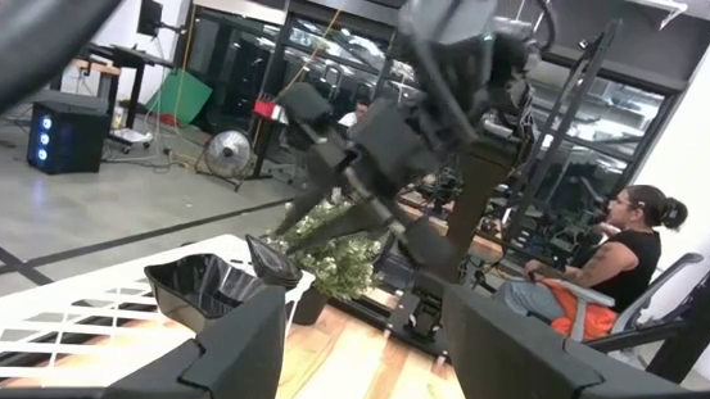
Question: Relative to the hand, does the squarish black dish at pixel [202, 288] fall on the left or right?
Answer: For the squarish black dish at pixel [202, 288], it's left.

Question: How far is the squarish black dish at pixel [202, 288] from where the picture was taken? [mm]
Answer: 383mm.

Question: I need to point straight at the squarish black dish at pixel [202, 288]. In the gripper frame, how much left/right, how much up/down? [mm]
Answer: To center the squarish black dish at pixel [202, 288] on the tool axis, the gripper moves 128mm to the left and 121mm down.

